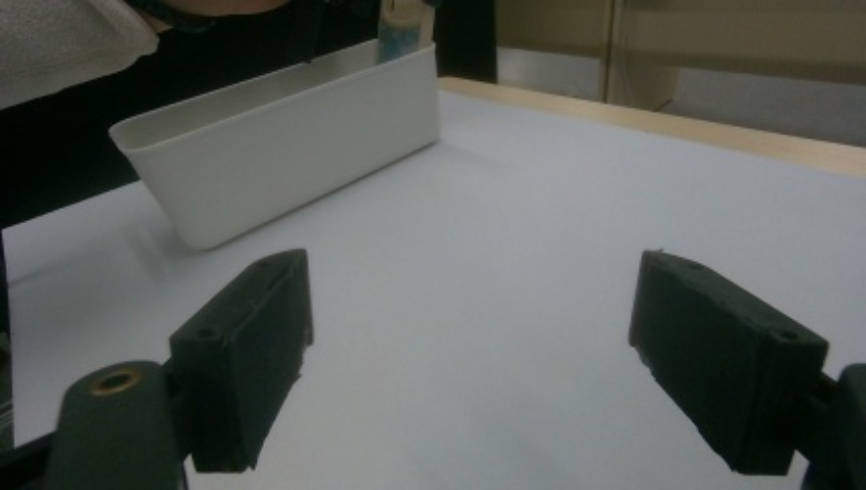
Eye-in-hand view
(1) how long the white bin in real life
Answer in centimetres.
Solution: 25.3 centimeters
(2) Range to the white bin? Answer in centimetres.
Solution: 34.0 centimeters
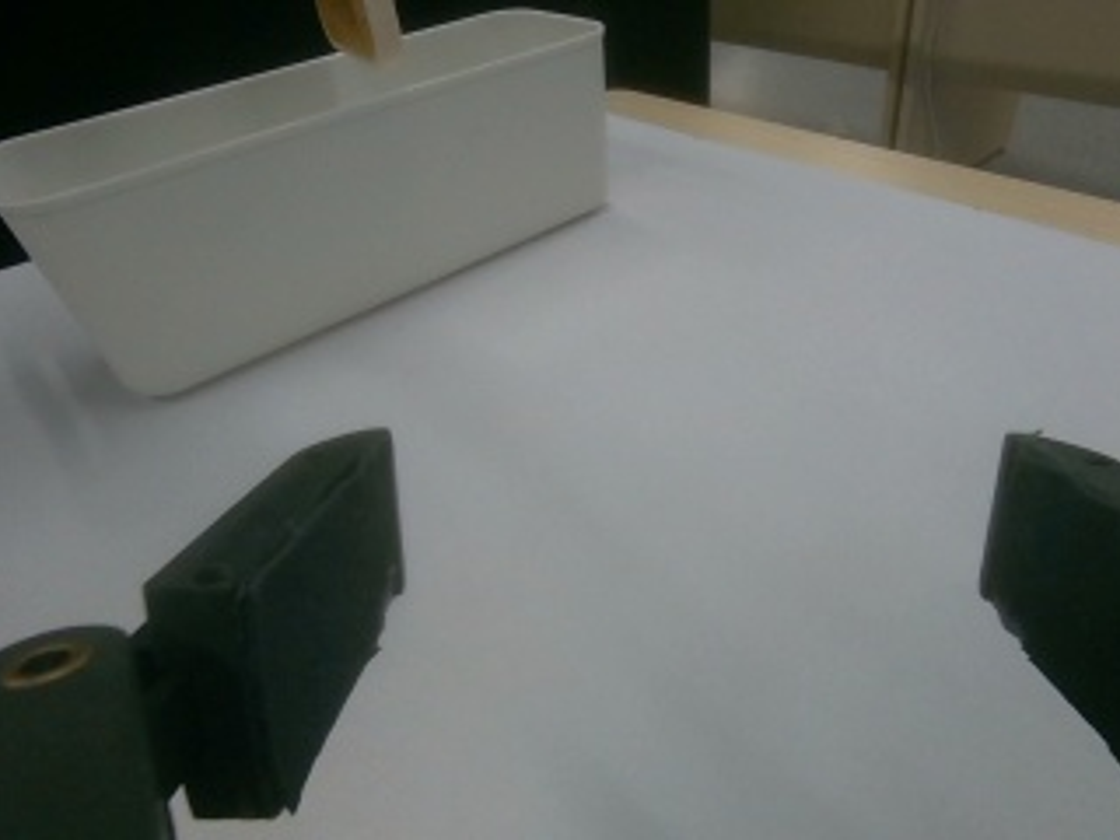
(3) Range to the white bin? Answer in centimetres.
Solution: 30.3 centimeters
